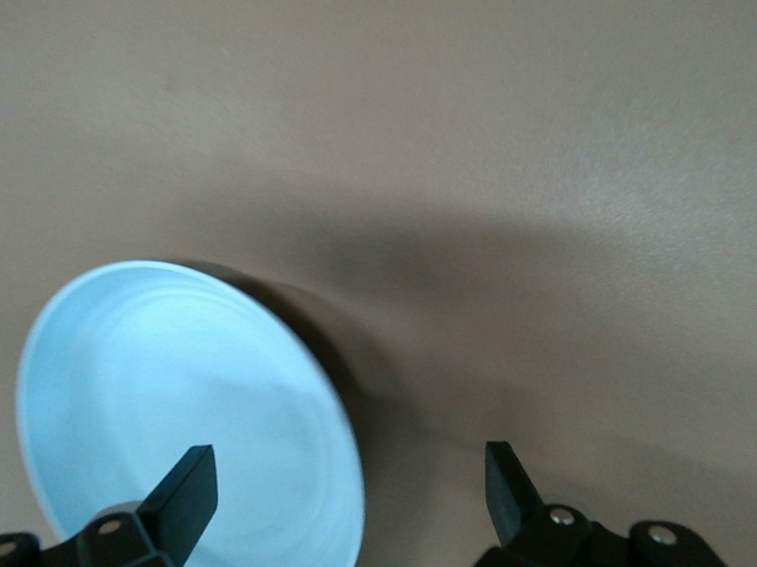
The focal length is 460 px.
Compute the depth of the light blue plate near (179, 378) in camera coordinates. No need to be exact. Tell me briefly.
Close to 24 cm.

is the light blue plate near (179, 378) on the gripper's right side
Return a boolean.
False

